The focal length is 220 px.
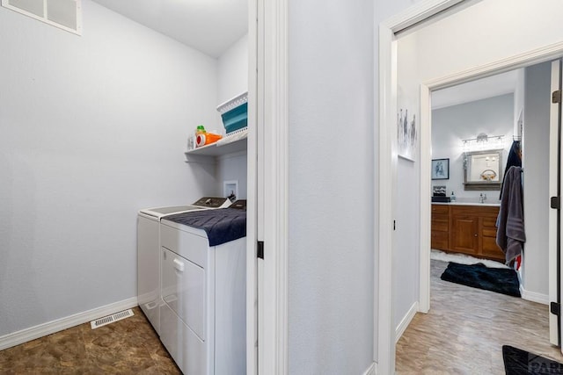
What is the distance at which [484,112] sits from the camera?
4.02 m

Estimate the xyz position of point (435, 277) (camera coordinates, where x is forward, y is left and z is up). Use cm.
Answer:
(286, -197, -115)

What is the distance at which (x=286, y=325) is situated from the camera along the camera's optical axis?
76cm

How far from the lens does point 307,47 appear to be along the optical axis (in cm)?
87

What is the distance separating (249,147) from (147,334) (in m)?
1.74

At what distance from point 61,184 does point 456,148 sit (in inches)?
226

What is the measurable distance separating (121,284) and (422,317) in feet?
8.78

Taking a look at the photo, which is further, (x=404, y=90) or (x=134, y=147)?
(x=134, y=147)

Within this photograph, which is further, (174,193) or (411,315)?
(174,193)

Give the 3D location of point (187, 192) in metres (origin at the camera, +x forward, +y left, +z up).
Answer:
(2.39, 1.00, -0.06)

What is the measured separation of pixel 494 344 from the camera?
162cm

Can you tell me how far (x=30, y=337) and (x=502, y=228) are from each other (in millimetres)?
4333

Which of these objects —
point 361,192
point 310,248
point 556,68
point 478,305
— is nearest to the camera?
point 310,248

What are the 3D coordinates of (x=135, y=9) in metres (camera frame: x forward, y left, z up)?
(1.94, 1.26, 1.54)

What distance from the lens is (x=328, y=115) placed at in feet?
3.16

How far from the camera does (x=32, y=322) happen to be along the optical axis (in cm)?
161

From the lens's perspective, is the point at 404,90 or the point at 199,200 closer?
the point at 404,90

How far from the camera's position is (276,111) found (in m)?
0.73

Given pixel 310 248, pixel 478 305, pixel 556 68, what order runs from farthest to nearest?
pixel 478 305, pixel 556 68, pixel 310 248

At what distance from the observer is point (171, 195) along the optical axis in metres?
2.28

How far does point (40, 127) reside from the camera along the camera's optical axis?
5.41ft

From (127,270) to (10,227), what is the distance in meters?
0.83

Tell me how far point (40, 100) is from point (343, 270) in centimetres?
238
